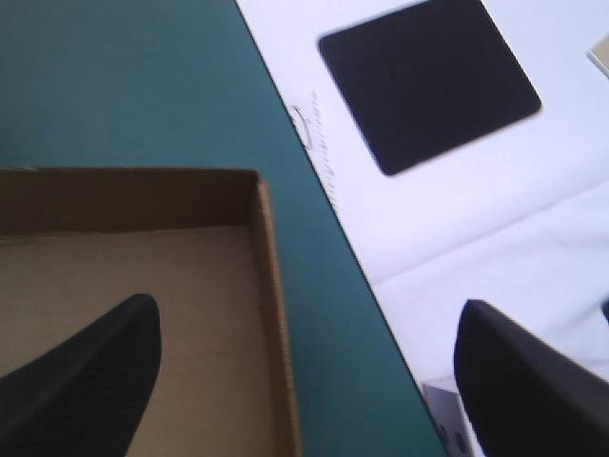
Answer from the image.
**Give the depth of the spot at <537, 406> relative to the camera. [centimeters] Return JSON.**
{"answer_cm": 8}

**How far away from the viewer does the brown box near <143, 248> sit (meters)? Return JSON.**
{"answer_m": 0.34}

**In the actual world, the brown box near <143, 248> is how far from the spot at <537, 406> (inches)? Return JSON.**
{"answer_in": 12}

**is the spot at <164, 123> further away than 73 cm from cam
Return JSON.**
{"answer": false}

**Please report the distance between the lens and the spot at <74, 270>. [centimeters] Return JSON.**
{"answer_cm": 33}

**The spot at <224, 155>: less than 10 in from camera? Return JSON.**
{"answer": false}

